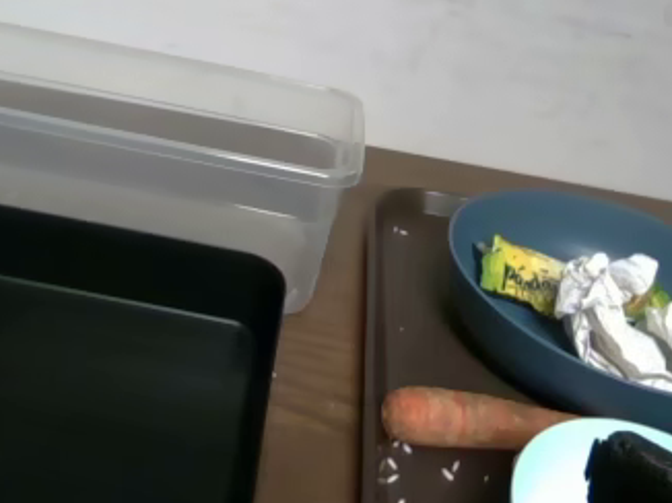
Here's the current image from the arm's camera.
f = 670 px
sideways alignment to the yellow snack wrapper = 14.9 cm right
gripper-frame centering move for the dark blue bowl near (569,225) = 19.9 cm right; 13.1 cm down
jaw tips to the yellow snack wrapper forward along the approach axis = 30.6 cm
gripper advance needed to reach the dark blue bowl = 35.8 cm
